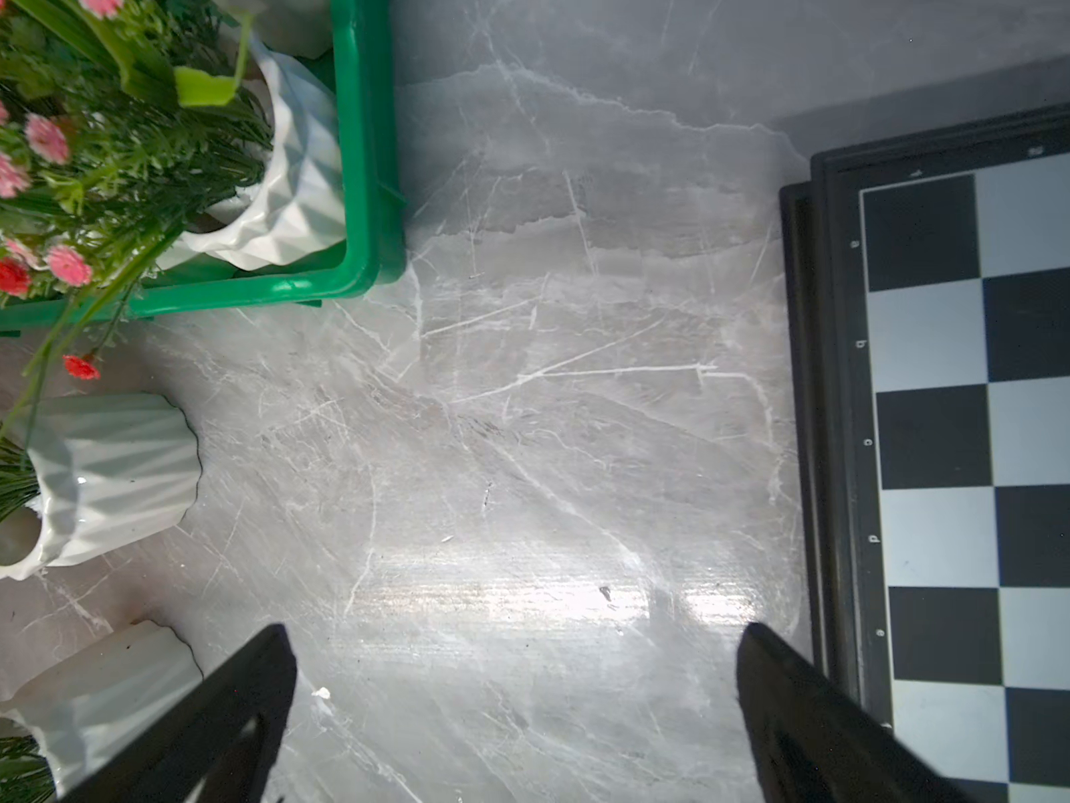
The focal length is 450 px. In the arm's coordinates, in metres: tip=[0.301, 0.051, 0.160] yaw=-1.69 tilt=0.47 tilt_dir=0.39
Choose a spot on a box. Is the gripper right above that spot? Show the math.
Box: at (364, 140)
Going straight down, the gripper lands at: (585, 480)
Gap right in the picture: about -0.089 m
Gap up in the picture: about 0.145 m
Picture right, in the arm's axes = (cos(yaw), sin(yaw)) = (cos(-1.69), sin(-1.69)) = (-0.119, -0.993)
Picture up, in the arm's axes = (-sin(yaw), cos(yaw)) = (0.993, -0.119)
Move = gap right * picture right + gap up * picture up = -0.089 * (-0.119, -0.993) + 0.145 * (0.993, -0.119) = (0.155, 0.071) m
Target = tip + move = (0.301, 0.051) + (0.155, 0.071) = (0.456, 0.122) m
Distance to move = sqrt(0.155^2 + 0.071^2) = 0.170 m
Lined up (within 0.02 m)? 0.170 >= 0.02, so no
